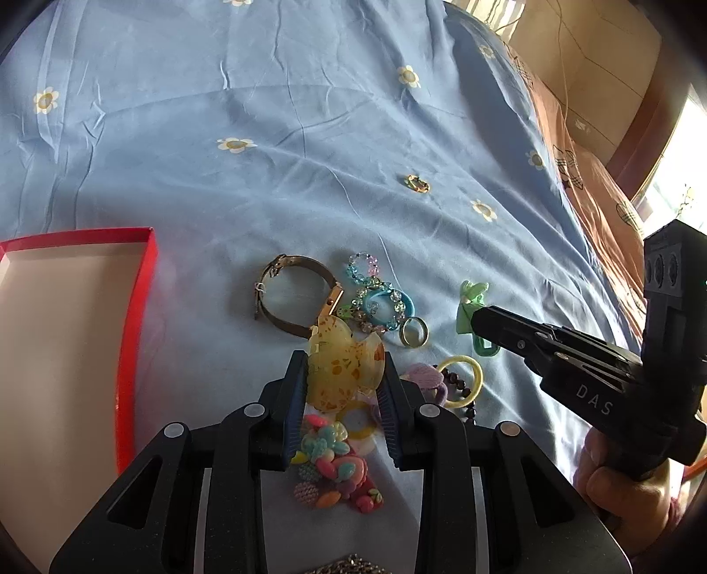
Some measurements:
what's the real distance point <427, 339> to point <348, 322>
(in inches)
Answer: 2.4 in
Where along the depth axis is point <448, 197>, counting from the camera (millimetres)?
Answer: 323 mm
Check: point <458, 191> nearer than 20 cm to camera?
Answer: nope
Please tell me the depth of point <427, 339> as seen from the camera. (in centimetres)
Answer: 19.2 cm
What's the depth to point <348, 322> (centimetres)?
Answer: 18.7 cm
